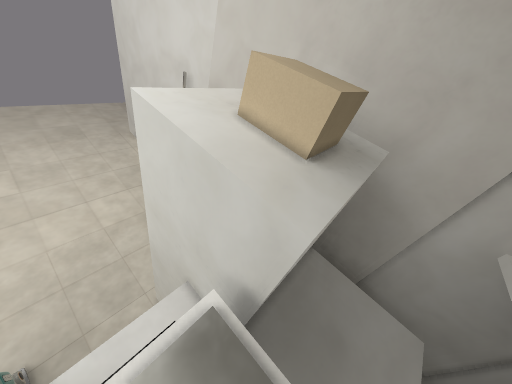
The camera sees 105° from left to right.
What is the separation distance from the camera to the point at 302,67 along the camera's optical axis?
56.9 centimetres

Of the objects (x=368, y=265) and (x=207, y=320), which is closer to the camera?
(x=207, y=320)

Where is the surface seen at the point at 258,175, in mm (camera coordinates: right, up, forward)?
(5, 36, 426)

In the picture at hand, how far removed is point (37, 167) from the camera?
2.170 metres

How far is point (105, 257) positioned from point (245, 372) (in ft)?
6.150

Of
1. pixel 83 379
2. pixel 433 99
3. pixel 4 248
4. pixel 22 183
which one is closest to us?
pixel 83 379

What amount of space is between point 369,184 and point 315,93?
0.793m

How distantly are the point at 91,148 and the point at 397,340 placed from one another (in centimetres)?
357.0

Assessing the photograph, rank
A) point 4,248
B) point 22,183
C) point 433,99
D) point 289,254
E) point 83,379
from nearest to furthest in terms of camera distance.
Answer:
1. point 289,254
2. point 83,379
3. point 433,99
4. point 4,248
5. point 22,183

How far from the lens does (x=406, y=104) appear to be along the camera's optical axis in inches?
33.70

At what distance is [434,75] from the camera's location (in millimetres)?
773

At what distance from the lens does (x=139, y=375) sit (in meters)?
0.314

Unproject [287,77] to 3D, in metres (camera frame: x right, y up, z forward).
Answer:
(0.080, 0.289, 0.495)

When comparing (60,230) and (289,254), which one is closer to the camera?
(289,254)

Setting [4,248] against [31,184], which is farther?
[31,184]

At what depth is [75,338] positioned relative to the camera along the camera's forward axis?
1292 mm

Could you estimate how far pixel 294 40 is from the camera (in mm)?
1059

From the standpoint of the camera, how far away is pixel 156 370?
0.323 m

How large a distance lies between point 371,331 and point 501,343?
0.656 meters

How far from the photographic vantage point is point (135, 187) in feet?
7.694

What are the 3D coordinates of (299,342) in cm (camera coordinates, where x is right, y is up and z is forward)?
(18.1, -62.7, 81.8)

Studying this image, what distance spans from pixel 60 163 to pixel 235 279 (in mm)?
2882

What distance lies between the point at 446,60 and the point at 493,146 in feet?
1.211
